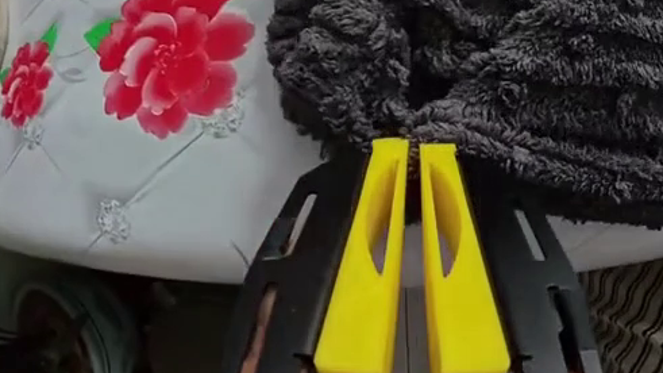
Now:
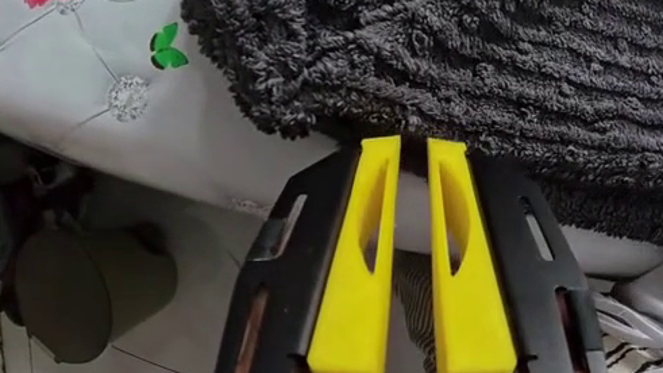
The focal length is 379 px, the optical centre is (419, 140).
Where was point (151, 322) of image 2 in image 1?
hidden
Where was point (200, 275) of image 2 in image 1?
hidden
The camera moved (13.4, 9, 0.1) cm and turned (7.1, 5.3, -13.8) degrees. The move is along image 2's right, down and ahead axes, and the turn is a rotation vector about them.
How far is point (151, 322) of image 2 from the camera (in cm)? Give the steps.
Match in image 1: hidden, so can't triangulate
Estimated depth ≈ 83.1 cm
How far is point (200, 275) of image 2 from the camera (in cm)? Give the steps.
Match in image 1: hidden, so can't triangulate
Estimated depth ≈ 87.5 cm
